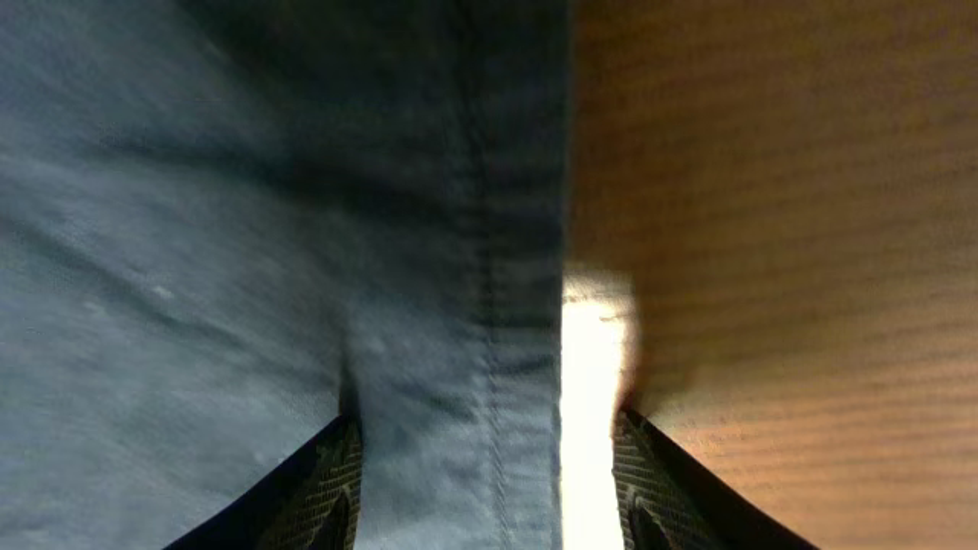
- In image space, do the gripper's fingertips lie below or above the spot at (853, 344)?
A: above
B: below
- B
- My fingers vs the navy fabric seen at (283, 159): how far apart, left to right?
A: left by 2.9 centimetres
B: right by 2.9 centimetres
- A
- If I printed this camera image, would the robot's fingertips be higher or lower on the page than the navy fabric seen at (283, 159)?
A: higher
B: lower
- B
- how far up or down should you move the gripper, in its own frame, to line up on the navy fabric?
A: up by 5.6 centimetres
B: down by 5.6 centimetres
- A
